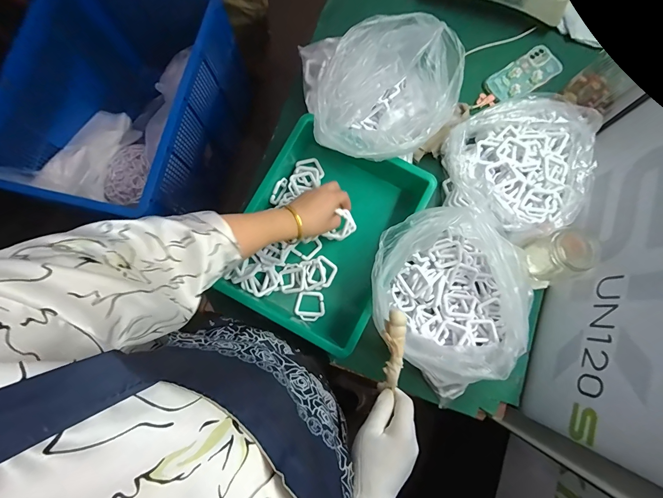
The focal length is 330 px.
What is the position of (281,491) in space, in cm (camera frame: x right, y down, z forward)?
(-3.3, 16.2, 22.0)

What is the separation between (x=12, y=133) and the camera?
1.064m

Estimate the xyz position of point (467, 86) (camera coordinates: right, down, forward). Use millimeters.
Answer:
(316, -376, 764)

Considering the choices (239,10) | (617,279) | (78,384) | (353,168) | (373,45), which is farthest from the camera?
(239,10)

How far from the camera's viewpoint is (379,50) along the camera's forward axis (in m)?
0.555

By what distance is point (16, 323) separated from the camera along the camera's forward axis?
18.6 centimetres

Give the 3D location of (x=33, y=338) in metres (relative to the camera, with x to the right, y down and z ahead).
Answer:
(-0.177, 0.053, 0.195)

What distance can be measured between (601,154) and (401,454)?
2.018 feet

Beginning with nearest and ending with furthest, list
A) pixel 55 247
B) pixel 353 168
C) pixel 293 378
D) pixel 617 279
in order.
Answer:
1. pixel 55 247
2. pixel 293 378
3. pixel 617 279
4. pixel 353 168

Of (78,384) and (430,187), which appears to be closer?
(78,384)

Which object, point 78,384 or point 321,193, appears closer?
point 78,384

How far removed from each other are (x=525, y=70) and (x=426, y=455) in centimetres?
125.5

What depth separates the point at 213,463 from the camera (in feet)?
0.625

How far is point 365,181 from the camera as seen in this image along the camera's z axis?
0.685 meters

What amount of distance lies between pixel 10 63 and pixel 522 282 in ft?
4.968

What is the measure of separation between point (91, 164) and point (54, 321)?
132.9 centimetres

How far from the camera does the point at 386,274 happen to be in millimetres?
521

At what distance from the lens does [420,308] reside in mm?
571

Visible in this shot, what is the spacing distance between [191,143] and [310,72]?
2.225 ft

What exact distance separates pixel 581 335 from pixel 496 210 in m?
0.233

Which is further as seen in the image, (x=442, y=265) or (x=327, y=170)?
(x=327, y=170)

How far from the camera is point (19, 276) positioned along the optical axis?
20.1cm

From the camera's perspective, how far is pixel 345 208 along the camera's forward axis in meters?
0.583
